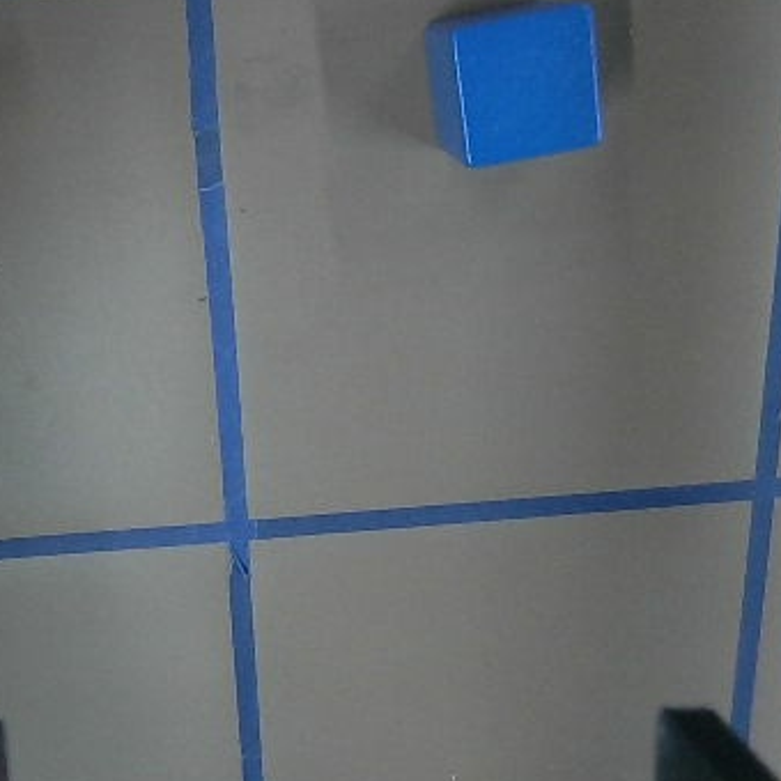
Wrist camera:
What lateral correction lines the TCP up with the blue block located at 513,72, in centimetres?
Right 7.8 cm.
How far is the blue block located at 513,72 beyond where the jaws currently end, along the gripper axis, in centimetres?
22.2 cm.
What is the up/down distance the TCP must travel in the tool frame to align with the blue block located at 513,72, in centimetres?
Up 13.4 cm.
